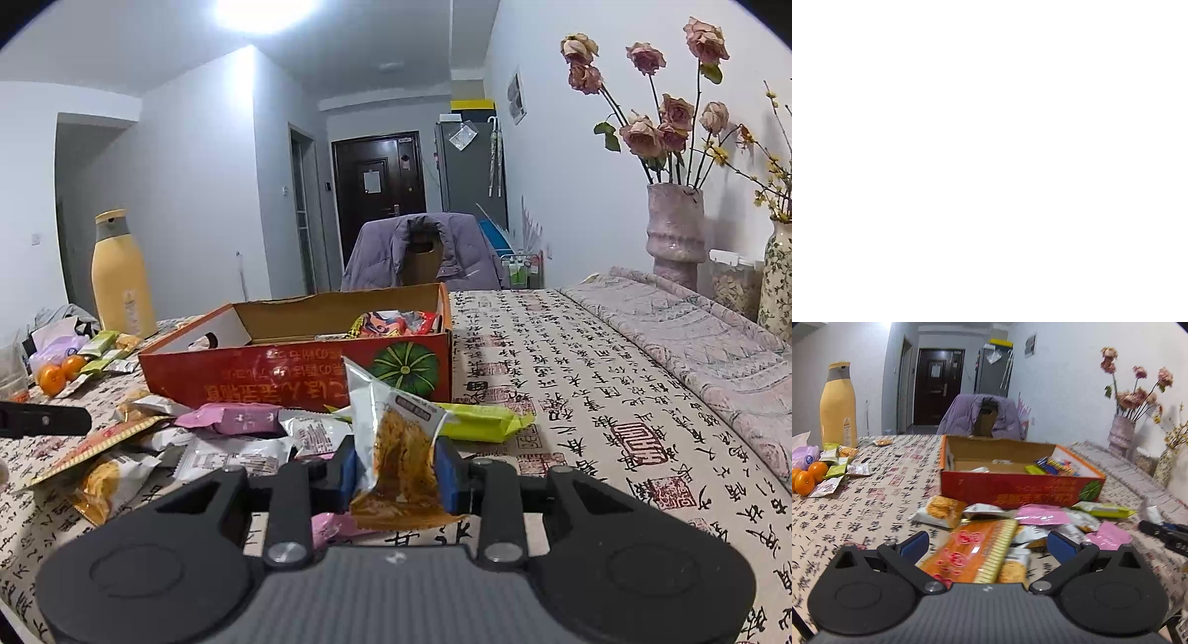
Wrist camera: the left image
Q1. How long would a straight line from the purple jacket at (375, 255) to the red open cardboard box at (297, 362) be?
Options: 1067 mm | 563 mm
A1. 1067 mm

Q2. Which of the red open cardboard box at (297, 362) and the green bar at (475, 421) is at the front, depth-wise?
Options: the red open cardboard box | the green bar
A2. the green bar

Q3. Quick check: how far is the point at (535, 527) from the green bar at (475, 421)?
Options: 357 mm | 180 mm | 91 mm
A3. 91 mm

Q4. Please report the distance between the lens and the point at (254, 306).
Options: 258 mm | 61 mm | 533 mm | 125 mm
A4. 533 mm

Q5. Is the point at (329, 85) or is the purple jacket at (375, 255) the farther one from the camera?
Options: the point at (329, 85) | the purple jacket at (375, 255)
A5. the point at (329, 85)

